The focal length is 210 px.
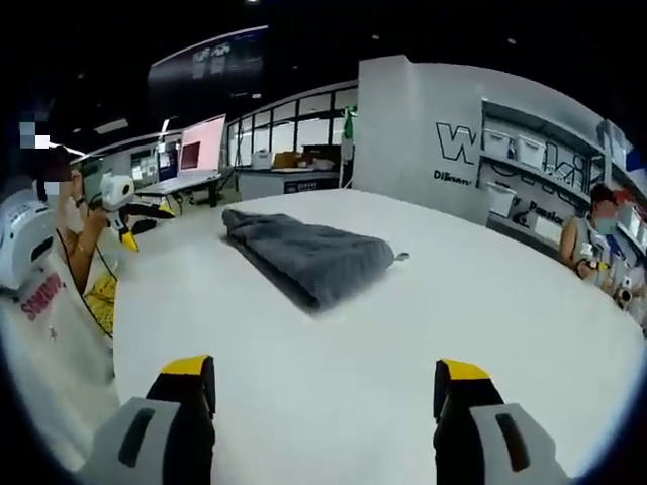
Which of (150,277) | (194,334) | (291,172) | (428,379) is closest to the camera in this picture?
(428,379)

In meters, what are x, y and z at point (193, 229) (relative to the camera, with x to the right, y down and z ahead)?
(-0.383, -0.083, 0.531)

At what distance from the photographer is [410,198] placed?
2.62 metres

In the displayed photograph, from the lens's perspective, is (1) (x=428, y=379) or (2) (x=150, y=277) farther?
(2) (x=150, y=277)

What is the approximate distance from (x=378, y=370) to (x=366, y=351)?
28mm

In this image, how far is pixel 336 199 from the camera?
92.0 cm

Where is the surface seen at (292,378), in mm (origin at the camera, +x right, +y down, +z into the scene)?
(-32, 116, 181)

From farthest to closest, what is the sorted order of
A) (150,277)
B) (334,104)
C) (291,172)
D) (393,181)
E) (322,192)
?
1. (334,104)
2. (393,181)
3. (291,172)
4. (322,192)
5. (150,277)

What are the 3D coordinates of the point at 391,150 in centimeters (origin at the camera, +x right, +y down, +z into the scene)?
(91.2, -148.8, 255.0)

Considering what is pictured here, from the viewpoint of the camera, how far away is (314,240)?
1.240ft

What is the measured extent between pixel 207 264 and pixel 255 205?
1.528 feet

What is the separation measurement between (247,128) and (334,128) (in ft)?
10.24

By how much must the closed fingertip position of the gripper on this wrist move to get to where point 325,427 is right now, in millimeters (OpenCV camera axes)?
(-12, 86, 8)

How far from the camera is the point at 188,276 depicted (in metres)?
0.32

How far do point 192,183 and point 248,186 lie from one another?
7.578 ft

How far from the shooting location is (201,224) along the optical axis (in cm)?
57.1

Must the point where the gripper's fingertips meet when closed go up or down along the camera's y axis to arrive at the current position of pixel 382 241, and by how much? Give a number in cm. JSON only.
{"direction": "up", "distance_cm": 8.4}

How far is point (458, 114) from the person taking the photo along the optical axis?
1.86 m

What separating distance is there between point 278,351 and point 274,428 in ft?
0.30

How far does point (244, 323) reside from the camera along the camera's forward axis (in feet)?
0.79

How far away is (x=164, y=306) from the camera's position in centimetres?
24.5

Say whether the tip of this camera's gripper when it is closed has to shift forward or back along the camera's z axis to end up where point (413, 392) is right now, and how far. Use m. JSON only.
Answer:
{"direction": "forward", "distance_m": 0.037}

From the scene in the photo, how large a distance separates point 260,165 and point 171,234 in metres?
2.66

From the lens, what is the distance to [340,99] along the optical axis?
10.601 ft

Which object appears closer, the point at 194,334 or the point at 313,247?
the point at 194,334

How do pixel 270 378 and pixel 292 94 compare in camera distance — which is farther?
pixel 292 94

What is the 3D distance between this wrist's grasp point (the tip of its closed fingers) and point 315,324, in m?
0.13
